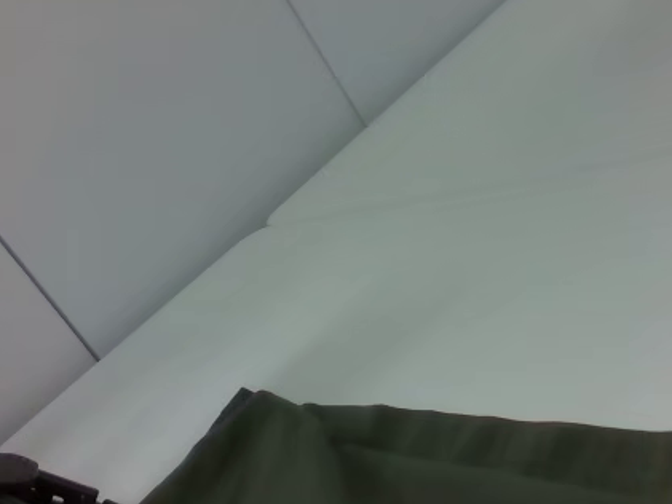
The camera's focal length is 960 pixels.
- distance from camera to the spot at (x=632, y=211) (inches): 20.3
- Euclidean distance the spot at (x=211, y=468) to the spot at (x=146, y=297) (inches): 18.0
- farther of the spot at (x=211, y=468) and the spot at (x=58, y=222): spot at (x=58, y=222)
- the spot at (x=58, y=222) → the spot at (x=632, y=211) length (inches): 21.7
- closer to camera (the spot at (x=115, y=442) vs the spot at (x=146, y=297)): spot at (x=115, y=442)
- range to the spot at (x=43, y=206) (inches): 34.5
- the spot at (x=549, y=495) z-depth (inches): 13.5
